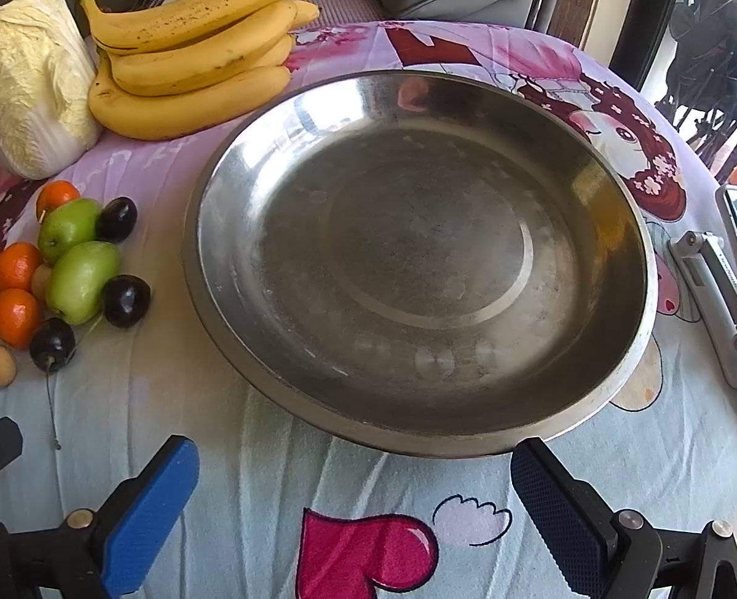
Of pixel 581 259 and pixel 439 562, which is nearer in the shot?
pixel 439 562

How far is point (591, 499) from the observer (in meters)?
0.070

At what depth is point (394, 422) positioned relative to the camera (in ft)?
0.408

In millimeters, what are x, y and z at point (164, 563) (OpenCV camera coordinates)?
(-82, 105, 108)

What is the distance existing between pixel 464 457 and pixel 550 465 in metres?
0.033

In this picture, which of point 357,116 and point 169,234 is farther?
point 357,116

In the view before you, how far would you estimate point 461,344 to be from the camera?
166 mm

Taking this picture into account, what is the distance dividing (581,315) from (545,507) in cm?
11.6

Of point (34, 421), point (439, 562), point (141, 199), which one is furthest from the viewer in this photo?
point (141, 199)

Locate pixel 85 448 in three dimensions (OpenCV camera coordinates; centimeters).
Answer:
(-13.3, 6.8, 13.1)

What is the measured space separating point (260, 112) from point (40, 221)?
16.5cm

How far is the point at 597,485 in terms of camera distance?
12.6cm

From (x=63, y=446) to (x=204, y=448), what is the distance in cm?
8.4

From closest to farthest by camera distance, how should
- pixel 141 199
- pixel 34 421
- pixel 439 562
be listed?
pixel 439 562, pixel 34 421, pixel 141 199

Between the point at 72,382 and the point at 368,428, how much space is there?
6.16 inches

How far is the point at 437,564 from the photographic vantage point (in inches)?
4.45

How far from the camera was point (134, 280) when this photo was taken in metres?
0.166

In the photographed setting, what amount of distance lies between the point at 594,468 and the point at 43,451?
10.41 inches

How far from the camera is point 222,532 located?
11.7 centimetres

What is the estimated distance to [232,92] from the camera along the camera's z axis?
248mm

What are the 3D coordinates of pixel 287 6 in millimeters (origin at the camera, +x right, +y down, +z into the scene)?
(-64, -251, 244)

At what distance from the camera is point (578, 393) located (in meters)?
0.125

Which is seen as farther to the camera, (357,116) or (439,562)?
(357,116)
